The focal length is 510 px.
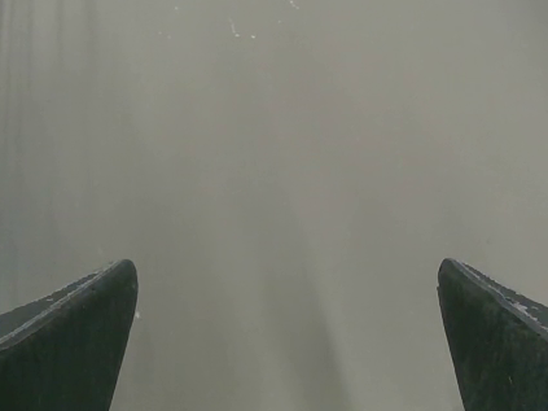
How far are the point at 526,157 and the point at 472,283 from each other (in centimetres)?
23.1

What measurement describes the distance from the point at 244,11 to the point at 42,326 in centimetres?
33.4

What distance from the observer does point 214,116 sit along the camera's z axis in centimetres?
34.5

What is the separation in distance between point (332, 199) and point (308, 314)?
0.073 meters

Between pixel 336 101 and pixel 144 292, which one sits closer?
pixel 144 292

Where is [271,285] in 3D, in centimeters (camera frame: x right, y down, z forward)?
(-0.1, 4.6, 29.3)

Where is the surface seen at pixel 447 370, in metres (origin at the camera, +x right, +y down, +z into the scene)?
(0.093, 0.088, 0.267)

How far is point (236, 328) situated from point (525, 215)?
185 mm

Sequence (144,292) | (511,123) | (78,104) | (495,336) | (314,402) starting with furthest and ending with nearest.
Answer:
1. (78,104)
2. (511,123)
3. (144,292)
4. (314,402)
5. (495,336)

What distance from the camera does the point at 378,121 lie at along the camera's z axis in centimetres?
33.5

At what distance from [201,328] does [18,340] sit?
20.2 cm

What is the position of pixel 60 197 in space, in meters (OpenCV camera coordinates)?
(-0.135, -0.005, 0.327)

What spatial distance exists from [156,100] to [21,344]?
28.5 cm

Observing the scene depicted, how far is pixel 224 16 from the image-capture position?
15.05 inches

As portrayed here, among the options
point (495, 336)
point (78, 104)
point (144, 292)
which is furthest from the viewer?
point (78, 104)

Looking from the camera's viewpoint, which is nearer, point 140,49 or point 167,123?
point 167,123

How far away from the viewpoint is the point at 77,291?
115 mm

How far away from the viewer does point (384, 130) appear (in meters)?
0.332

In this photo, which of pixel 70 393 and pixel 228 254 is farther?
pixel 228 254

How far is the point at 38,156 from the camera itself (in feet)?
1.119

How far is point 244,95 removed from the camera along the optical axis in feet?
1.150

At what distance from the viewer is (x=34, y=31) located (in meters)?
0.388

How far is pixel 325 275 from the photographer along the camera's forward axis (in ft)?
0.963
